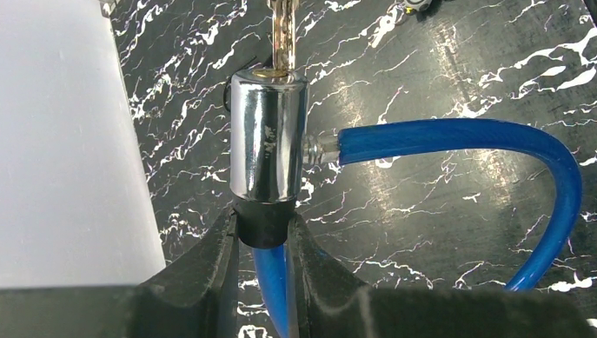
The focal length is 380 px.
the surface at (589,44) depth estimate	31.9 cm.
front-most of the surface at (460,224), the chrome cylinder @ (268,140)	The chrome cylinder @ (268,140).
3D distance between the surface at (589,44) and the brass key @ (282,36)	31.6 cm.
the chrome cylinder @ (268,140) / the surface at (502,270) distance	33.6 cm.
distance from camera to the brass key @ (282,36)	11.9 cm.
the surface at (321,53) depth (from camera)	47.4 cm.
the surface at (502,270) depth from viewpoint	36.3 cm.
